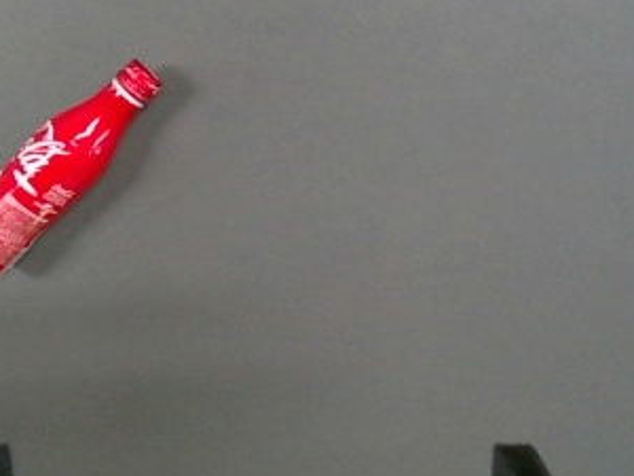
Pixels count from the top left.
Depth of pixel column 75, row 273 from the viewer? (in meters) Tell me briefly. About 0.609 m from the camera.
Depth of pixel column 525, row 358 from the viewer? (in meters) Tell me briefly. About 0.624 m from the camera.
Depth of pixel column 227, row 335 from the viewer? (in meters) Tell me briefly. About 0.619 m from the camera.
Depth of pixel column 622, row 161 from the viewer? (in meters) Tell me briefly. About 0.596 m from the camera.
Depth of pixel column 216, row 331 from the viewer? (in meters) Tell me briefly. About 0.618 m from the camera.
